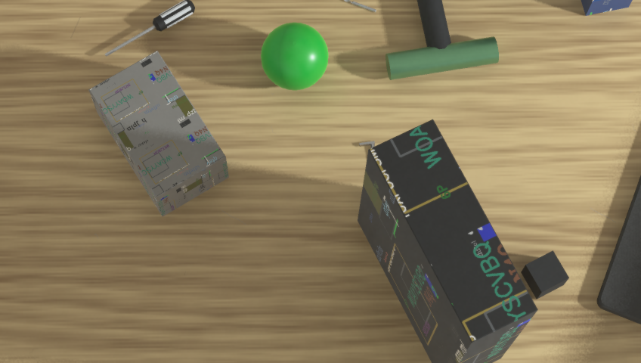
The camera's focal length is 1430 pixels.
the hammer located at 440,48 z-depth (feet): 4.7
the box located at 441,250 depth value (feet): 3.8
the spot at 497,342 camera distance (feet): 4.0
camera range to the cube located at 544,274 (feet): 4.4
the ball located at 294,56 depth (from camera) (feet): 4.5
sensor-to-spot at 413,119 distance (feet): 4.7
